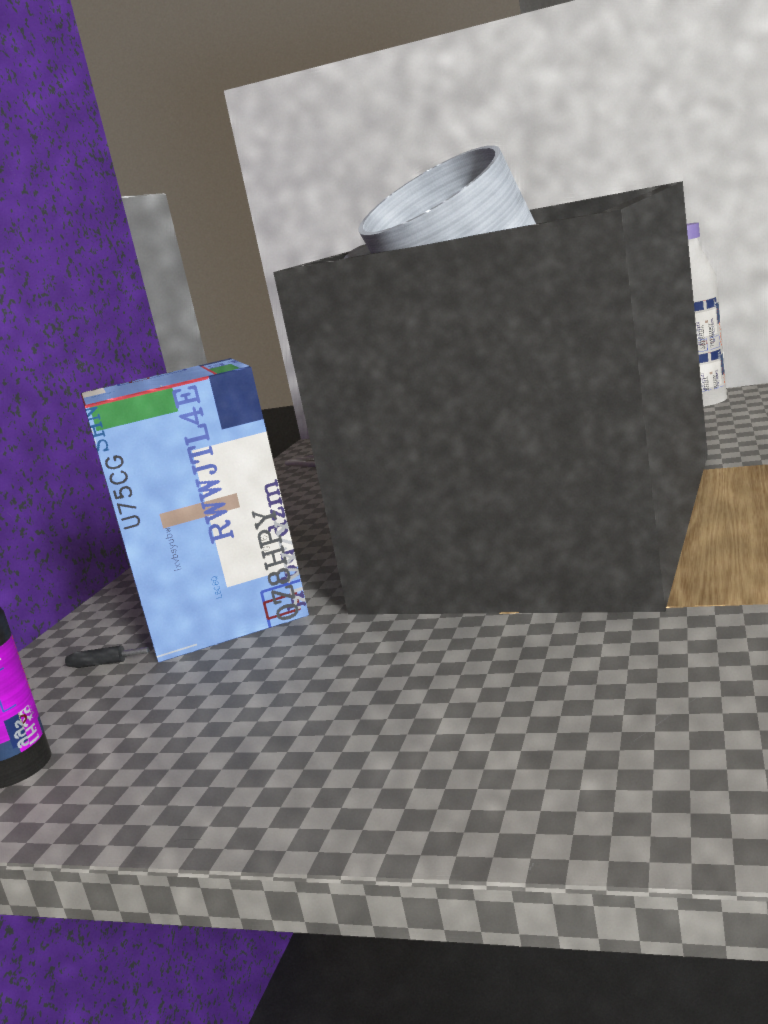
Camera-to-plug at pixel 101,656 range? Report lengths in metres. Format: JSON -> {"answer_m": 0.613}
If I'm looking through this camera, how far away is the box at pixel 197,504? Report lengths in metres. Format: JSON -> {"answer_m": 0.590}
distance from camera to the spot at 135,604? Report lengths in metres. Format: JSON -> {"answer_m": 0.716}
